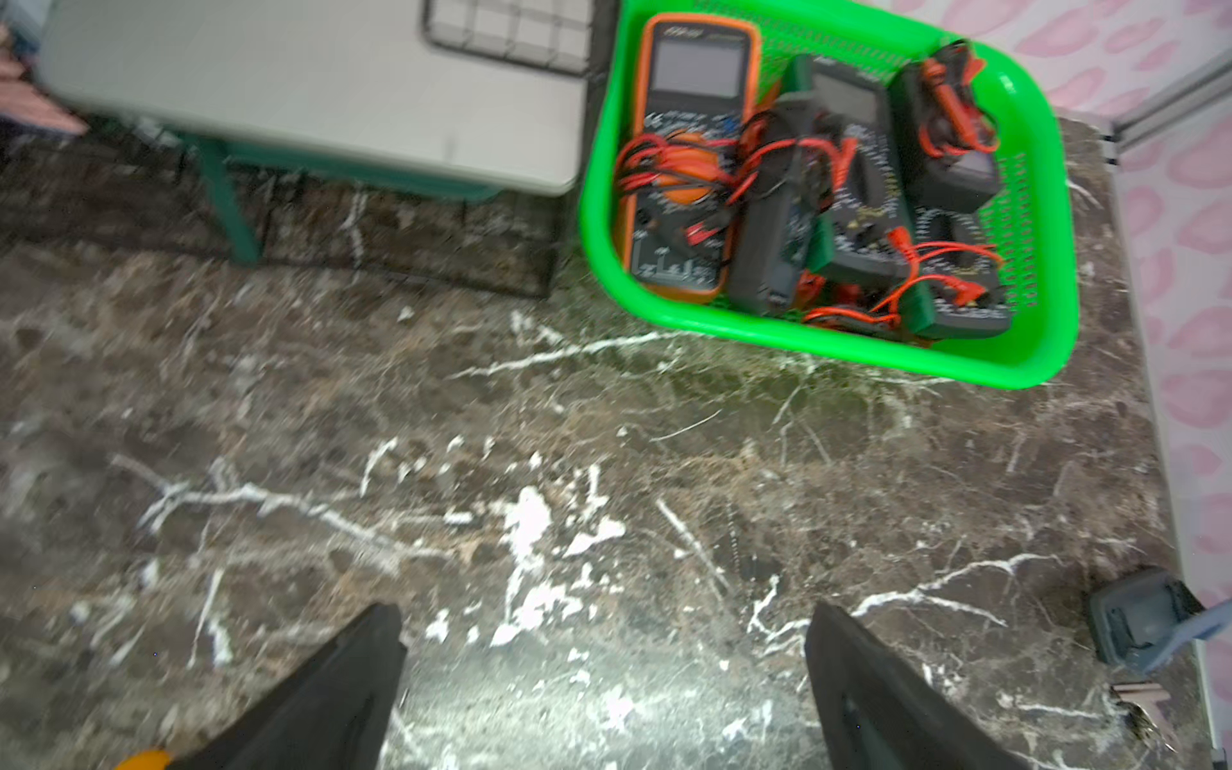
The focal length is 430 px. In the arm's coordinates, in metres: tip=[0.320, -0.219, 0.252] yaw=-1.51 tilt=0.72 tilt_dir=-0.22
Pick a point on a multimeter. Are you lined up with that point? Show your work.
Multimeter: pixel (853, 255)
Where the gripper would land if lowered vertically: (527, 528)
Error right in the image ~ 0.204 m
Error up in the image ~ 0.170 m
Image right, in the arm's axes = (cos(yaw), sin(yaw)) = (cos(-1.51), sin(-1.51)) = (0.061, -0.998)
Image up, in the arm's axes = (-sin(yaw), cos(yaw)) = (0.998, 0.061)
Move = error right * image right + error up * image up = 0.204 * (0.061, -0.998) + 0.170 * (0.998, 0.061) = (0.182, -0.193) m
Target = tip + move = (0.320, -0.219) + (0.182, -0.193) = (0.502, -0.412) m
Length of the move = sqrt(0.182**2 + (-0.193)**2) = 0.265 m
Lined up (within 0.02 m)? 0.265 >= 0.02, so no
